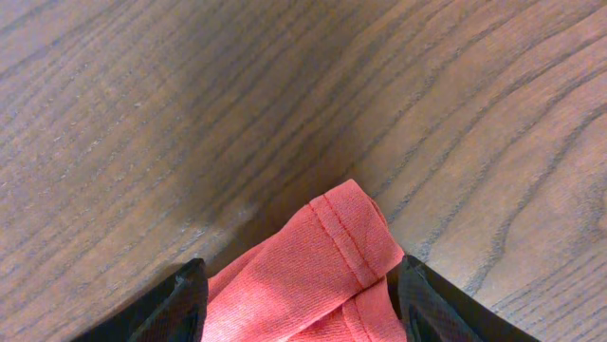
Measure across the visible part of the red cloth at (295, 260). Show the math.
Actual size ≈ 6.3 cm
Opposite edges: (235, 260), (400, 260)
Size in the image = 400 − 235 = 165 px
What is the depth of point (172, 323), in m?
0.07
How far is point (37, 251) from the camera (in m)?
0.14
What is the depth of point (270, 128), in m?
0.13
